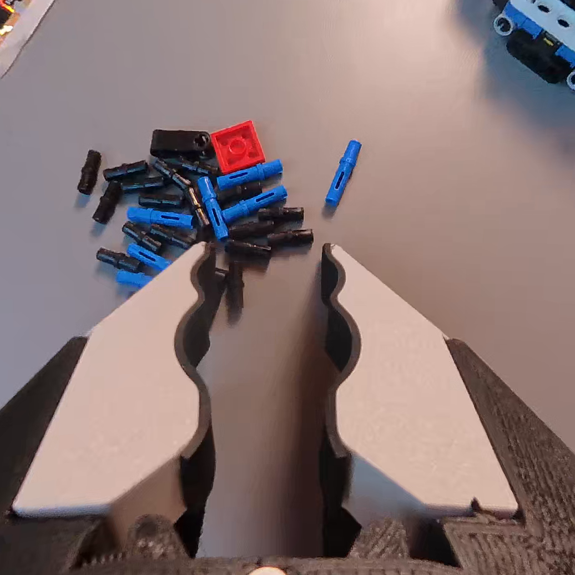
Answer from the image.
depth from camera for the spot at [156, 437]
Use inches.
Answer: 2.8 inches
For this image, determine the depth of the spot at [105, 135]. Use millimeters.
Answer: 169 millimeters
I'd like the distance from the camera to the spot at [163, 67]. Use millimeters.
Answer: 173 millimeters
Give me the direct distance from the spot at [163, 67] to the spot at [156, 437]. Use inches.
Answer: 6.0 inches
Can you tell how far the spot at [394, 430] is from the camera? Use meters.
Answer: 0.075 meters
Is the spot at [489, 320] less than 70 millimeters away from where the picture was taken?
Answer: nope
